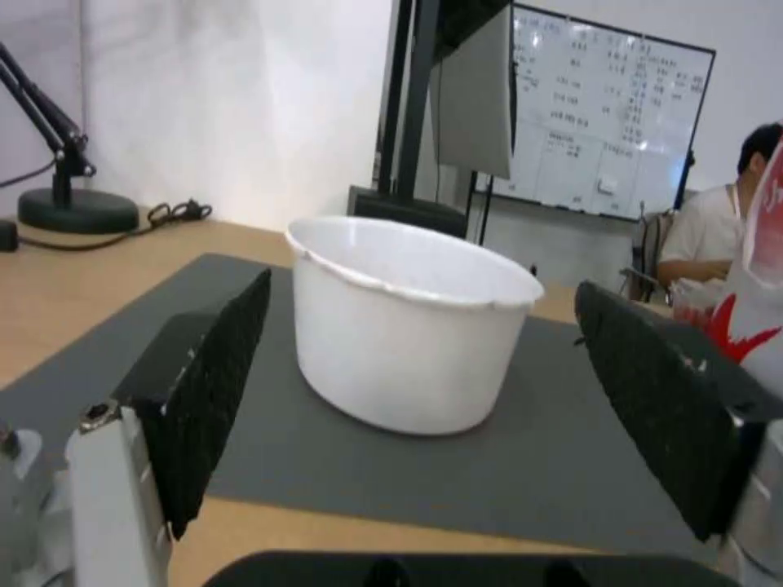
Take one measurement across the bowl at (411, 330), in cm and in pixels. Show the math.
Actual size ≈ 17.8 cm
Edge pixels: (293, 293), (509, 361)
Apparent size = √((509 - 293)² + (361 - 293)²) = 226 px
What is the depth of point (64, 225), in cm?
53.7
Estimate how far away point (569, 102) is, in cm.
270.2
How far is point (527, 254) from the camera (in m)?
3.139
